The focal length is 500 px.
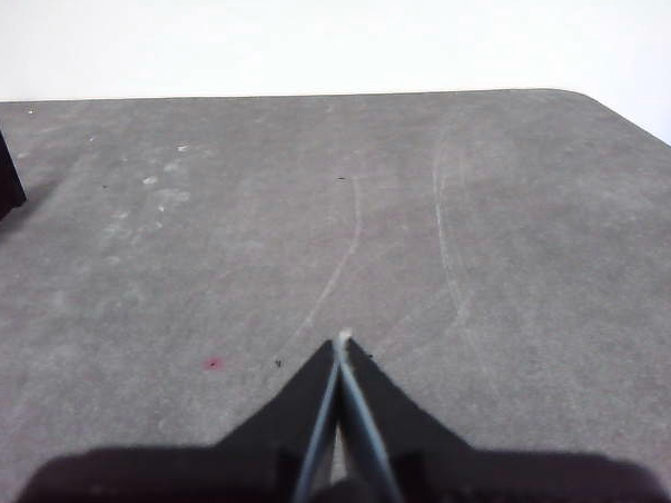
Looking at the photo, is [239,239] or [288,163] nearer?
[239,239]

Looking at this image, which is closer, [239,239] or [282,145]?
[239,239]

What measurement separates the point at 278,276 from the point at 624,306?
0.758 feet

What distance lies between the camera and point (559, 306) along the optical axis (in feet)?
1.070

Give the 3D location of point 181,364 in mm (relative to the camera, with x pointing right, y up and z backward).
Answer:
(-87, -64, -285)

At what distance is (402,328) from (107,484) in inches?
10.47

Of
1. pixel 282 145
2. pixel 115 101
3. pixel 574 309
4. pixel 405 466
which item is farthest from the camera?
pixel 115 101

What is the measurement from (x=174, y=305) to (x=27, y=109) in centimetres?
50.0

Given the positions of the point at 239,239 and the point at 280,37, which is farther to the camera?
the point at 280,37

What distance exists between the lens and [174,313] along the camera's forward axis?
12.65 inches

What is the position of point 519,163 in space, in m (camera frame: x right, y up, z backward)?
(0.189, 0.091, -0.517)

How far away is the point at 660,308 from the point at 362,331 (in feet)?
0.638

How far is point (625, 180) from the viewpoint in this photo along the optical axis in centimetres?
47.9

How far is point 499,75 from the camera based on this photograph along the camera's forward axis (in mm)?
713

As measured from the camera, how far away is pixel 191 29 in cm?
66.0

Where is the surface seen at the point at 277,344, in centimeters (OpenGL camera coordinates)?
(-3.4, -5.5, -29.8)

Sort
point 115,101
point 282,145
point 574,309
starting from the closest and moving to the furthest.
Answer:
point 574,309 → point 282,145 → point 115,101

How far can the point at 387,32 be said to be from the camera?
674mm

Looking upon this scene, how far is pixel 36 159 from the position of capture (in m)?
0.523

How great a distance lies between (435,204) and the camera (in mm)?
443

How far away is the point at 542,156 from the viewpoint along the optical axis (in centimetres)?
53.0

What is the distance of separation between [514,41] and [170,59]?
0.466m

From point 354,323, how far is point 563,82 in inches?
23.28
